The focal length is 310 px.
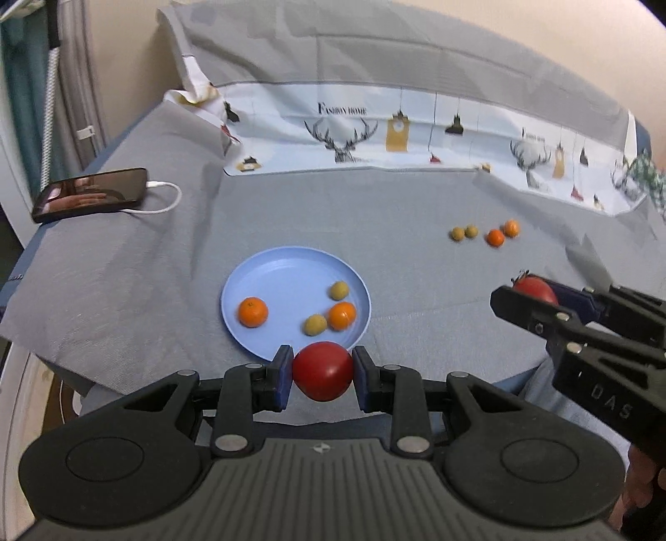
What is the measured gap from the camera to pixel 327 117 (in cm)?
70.9

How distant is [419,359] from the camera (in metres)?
0.398

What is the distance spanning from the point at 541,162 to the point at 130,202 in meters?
1.106

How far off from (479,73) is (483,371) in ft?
2.525

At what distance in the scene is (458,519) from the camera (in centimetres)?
3.7

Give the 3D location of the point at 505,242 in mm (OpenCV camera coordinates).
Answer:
(396, -79, 594)

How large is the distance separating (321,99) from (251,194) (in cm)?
31.3

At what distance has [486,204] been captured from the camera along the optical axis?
672 mm

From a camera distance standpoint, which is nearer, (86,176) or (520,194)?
(86,176)

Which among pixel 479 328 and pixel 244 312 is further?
pixel 479 328

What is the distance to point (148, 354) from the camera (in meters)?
0.263

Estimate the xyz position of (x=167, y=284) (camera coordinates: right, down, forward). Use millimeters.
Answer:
(-190, 7, 341)

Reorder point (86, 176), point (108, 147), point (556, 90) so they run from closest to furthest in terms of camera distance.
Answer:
point (86, 176), point (108, 147), point (556, 90)

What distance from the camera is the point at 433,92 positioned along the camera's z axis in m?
0.677

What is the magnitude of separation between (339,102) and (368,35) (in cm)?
20.1

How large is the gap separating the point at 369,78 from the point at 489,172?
1.341ft

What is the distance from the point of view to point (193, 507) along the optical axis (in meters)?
0.039

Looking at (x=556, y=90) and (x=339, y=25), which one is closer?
(x=339, y=25)

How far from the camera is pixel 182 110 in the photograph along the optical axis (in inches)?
17.56

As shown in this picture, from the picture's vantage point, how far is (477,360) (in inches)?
15.80

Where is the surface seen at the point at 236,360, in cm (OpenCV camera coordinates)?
(-10.6, 9.9, 35.4)

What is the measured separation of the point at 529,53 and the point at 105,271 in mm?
1135

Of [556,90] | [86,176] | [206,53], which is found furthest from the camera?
[556,90]
